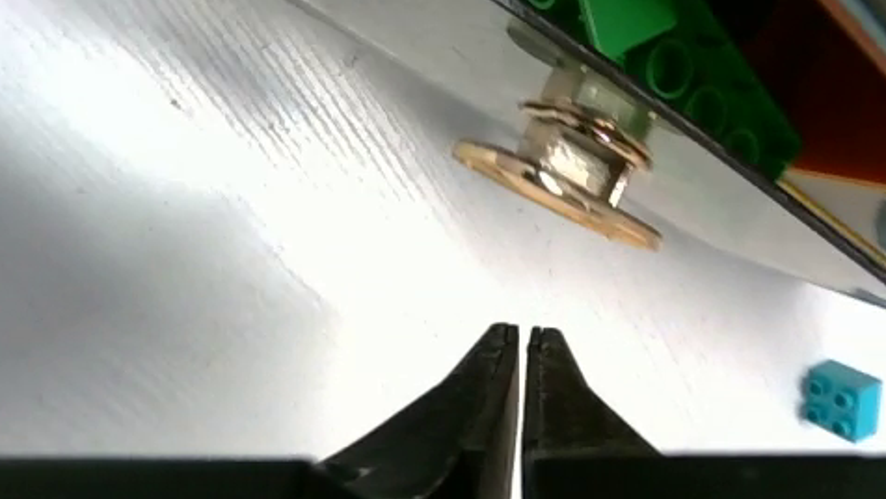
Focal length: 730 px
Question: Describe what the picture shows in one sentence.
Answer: Black gripper fingers point toward a knob-like fitting on the side of a container holding green toy bricks, with a small blue toy brick off to the right on a pale surface.

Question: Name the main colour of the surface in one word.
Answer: White

Question: how far do the fingers have to go forward to get to the cyan lego at (838, 397)
Use cm. Digits only.
Answer: 10.5

Question: How far to the side of the end effector does the cream knob at (563, 161) lie? Use cm. Digits only. Positive means left.
Answer: -0.7

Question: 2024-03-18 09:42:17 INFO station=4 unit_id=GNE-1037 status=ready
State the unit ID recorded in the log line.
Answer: GNE-1037

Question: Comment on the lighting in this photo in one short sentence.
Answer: The light is bright, with strong glare washing out parts of the surface.

Question: Would a 2cm advance of the TCP along its approach vector fall short of the cream knob at (563, 161)?
Answer: No.

